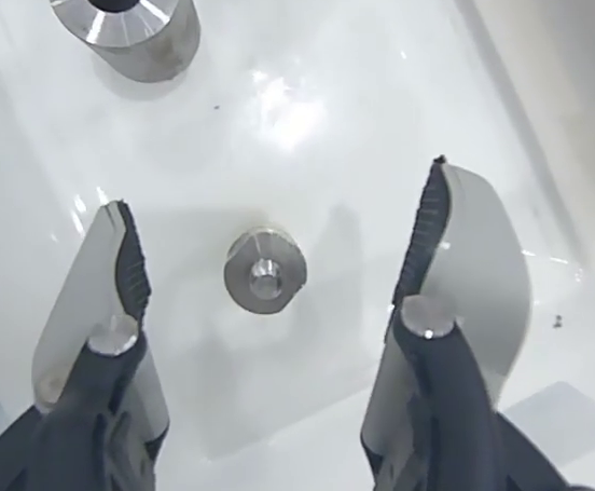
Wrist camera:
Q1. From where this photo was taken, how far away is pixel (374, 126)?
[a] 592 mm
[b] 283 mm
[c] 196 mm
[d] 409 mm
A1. c

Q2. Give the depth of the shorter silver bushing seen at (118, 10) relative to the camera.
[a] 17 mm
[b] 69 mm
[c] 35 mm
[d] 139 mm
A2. d

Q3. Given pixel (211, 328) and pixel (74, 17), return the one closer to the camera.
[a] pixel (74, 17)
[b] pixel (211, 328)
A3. a

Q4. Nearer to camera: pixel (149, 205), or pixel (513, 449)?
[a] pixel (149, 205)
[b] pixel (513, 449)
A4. b

